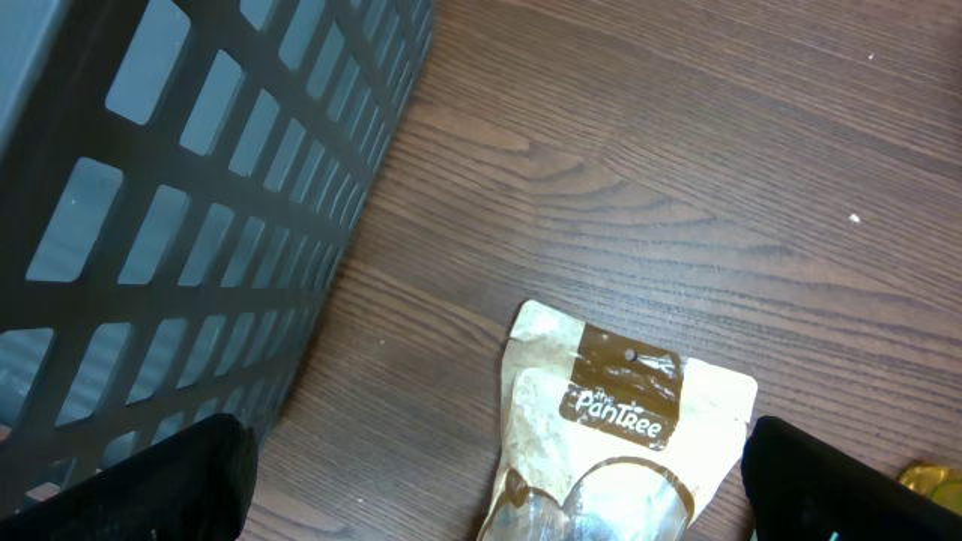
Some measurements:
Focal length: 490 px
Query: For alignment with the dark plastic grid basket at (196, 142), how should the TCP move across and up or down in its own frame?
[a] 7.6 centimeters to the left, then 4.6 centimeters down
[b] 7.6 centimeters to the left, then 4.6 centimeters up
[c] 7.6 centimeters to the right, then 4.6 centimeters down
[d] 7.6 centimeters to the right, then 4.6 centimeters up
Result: [b]
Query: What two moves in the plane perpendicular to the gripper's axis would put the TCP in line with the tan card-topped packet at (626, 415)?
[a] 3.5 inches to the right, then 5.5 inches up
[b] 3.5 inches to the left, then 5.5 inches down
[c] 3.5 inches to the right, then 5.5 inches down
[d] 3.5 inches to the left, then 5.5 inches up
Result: [c]
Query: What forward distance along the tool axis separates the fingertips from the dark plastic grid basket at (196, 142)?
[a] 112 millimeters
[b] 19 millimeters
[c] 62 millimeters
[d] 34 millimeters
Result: [c]
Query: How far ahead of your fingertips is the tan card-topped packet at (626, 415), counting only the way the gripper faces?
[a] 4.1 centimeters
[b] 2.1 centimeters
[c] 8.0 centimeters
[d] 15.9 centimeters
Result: [d]
